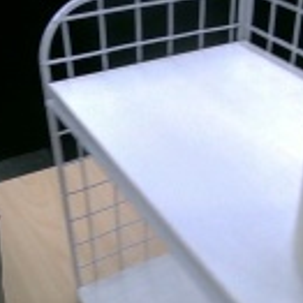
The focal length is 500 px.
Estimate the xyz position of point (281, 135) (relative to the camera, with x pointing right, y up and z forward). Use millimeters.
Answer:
(69, 8, 268)

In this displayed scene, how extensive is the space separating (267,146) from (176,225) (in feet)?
0.25

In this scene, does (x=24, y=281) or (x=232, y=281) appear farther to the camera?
(x=24, y=281)

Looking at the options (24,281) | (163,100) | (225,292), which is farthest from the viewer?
(24,281)

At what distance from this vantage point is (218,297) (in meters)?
0.18

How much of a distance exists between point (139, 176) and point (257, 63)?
15.5cm

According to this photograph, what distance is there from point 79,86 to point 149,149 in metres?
0.09

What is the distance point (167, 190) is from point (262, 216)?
0.04 meters

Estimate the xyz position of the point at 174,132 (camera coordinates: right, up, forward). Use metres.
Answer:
(0.013, 0.009, 0.272)

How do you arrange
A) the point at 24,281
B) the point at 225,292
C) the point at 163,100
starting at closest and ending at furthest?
the point at 225,292 → the point at 163,100 → the point at 24,281

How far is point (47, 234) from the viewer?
51.0 cm

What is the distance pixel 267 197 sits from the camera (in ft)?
0.72

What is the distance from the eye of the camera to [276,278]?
17.9 cm

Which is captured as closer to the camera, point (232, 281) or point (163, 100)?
point (232, 281)

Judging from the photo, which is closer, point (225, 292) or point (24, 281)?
point (225, 292)

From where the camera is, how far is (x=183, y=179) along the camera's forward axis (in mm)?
235

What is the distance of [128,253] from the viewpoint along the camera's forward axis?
48.1cm

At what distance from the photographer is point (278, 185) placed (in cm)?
22.9

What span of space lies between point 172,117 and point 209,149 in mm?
39

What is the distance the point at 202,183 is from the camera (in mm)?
231

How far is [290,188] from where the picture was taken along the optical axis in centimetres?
22.6

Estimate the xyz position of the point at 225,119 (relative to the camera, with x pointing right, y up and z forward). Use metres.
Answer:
(0.042, 0.018, 0.285)
